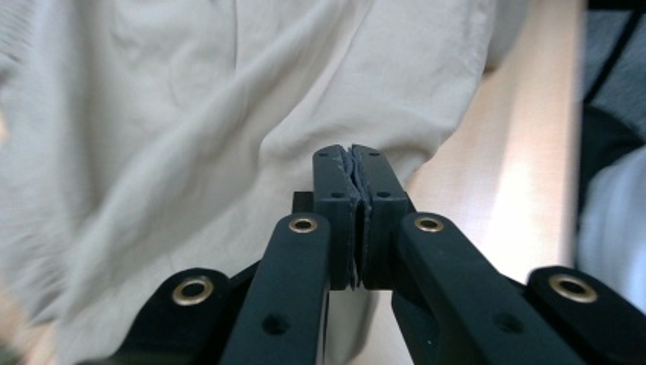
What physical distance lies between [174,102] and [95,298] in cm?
13.2

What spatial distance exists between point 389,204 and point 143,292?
0.16 m

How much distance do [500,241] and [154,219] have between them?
0.20 metres

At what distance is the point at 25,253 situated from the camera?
0.19 meters

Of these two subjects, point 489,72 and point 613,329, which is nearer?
point 613,329

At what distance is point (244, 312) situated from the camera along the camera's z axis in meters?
0.05

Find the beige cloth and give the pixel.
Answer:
(229,130)

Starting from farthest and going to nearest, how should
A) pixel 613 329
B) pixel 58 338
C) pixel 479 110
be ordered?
pixel 479 110 → pixel 58 338 → pixel 613 329

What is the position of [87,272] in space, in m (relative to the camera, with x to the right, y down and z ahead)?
(-0.130, 0.050, 0.180)

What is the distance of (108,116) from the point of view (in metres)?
0.23

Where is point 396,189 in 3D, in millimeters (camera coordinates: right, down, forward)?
(20, 2, 90)

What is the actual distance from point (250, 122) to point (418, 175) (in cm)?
11.1

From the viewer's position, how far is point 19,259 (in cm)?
19.0

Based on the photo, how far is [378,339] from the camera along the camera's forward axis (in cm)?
16.1

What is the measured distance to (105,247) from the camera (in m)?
0.18

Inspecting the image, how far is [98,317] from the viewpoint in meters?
0.18

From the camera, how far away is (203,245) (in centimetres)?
19.2
